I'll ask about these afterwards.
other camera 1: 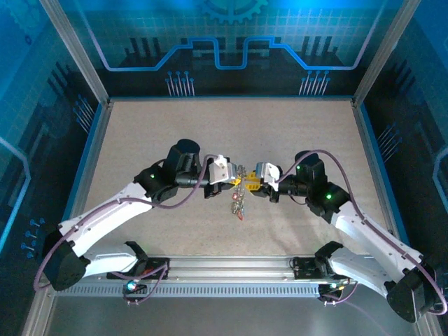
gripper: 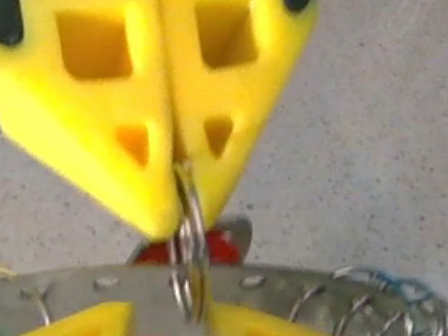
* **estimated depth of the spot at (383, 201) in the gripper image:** 18.6 inches
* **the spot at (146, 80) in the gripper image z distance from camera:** 3.6 inches
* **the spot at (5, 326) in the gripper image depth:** 4.1 inches
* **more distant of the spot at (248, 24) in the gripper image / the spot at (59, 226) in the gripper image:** The spot at (59, 226) in the gripper image
